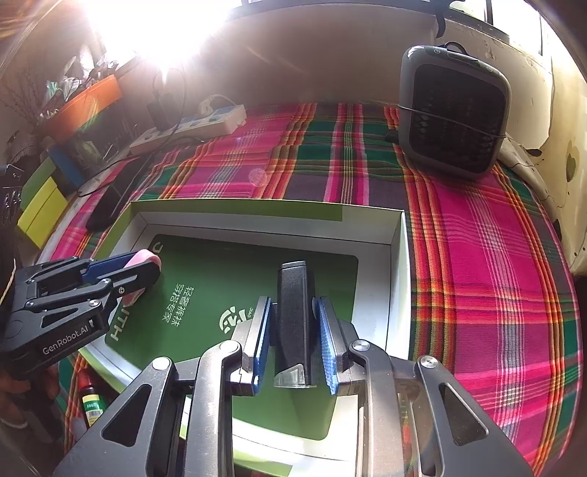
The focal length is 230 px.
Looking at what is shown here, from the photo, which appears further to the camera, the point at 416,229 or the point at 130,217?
the point at 130,217

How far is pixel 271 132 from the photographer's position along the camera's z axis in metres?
0.284

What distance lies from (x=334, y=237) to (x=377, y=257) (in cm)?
3.3

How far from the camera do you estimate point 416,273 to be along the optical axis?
13.7cm

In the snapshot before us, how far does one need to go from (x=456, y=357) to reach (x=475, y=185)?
185 millimetres

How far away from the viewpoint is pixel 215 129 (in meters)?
0.300

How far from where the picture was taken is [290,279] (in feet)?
0.382

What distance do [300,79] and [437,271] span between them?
1.189ft

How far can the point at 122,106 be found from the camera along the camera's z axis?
37.7cm

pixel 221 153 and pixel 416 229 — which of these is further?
pixel 221 153

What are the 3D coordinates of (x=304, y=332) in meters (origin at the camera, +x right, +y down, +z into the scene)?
(0.006, 0.040, 0.098)

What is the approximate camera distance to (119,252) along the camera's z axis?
0.173 meters

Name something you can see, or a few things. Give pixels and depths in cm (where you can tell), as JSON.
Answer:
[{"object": "black bar", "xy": [294, 312], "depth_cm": 10.5}, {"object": "small bottle", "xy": [90, 400]}]

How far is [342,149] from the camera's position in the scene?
0.234 m

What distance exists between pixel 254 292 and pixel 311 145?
0.611 feet

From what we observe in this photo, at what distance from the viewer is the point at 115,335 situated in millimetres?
133

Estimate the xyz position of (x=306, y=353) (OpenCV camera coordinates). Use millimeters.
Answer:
(6, 47, 92)

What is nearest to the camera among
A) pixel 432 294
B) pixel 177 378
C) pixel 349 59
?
pixel 177 378
